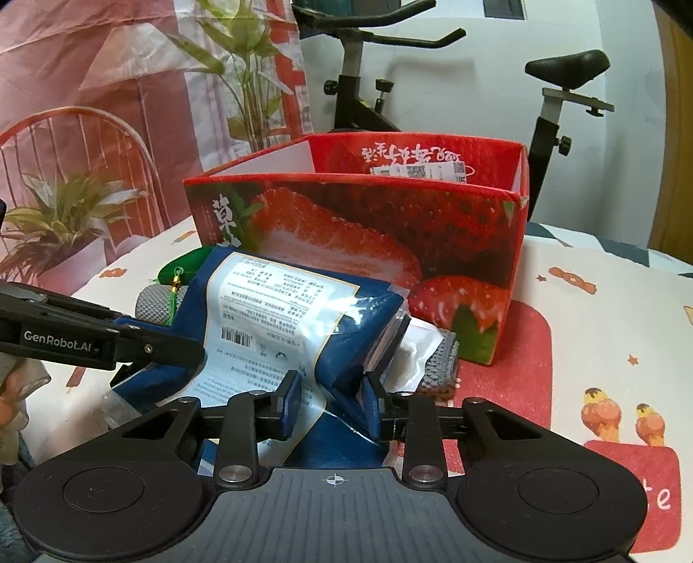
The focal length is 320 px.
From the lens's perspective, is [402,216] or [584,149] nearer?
[402,216]

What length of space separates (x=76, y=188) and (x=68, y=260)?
0.399 feet

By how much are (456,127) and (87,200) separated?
1.107 m

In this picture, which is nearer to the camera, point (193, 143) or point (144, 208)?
point (144, 208)

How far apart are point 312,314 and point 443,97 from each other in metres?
1.135

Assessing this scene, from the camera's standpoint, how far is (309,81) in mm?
1072

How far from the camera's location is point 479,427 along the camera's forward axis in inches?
2.84

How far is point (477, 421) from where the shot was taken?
0.247 ft

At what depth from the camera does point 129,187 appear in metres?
0.479

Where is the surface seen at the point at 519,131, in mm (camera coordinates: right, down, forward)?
(636, -578, 844)

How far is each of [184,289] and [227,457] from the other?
0.246 meters

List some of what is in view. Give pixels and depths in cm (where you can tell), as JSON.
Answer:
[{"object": "exercise bike", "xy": [569, 70]}, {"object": "table", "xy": [607, 312], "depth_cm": 23.2}]

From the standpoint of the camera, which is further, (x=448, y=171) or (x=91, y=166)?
(x=91, y=166)

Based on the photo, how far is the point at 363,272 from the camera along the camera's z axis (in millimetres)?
232

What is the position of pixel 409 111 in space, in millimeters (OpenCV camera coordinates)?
(287, -703, 1018)

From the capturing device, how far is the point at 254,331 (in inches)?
6.32

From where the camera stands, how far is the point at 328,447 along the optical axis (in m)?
0.133

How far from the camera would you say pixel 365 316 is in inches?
5.71
